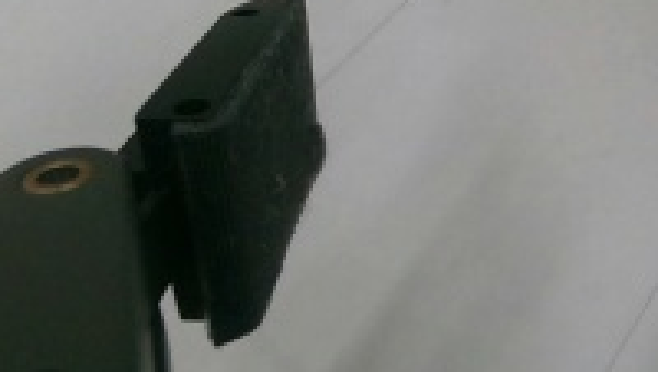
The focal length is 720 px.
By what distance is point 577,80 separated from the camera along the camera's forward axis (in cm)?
17.2

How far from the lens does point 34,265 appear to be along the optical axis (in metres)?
0.07

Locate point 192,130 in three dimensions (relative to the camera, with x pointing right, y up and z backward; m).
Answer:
(-0.014, 0.006, -0.080)

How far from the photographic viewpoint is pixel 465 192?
0.16 metres

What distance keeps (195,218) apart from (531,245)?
0.305 ft

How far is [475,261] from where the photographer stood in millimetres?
155

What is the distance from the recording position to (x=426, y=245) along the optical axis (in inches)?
6.24

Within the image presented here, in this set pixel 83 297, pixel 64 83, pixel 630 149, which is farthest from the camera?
pixel 64 83

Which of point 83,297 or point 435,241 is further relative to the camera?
point 435,241

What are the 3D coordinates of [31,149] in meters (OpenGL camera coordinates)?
(-0.067, 0.009, -0.179)

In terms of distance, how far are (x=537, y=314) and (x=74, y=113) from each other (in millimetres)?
117

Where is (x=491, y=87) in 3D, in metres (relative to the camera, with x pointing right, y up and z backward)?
(0.041, 0.025, -0.174)

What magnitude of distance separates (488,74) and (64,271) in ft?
0.42

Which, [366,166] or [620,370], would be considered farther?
[366,166]

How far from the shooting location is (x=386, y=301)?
0.15 metres

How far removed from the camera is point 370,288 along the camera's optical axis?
156mm

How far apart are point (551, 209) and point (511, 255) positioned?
1.5cm

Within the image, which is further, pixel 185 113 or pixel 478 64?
pixel 478 64

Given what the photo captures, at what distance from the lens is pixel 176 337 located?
15.6 cm

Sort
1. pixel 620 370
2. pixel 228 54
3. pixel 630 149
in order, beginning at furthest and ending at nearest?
pixel 630 149, pixel 620 370, pixel 228 54

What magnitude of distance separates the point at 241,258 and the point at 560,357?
0.278 ft

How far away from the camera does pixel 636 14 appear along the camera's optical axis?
0.18 meters

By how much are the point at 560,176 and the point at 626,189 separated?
0.051 ft
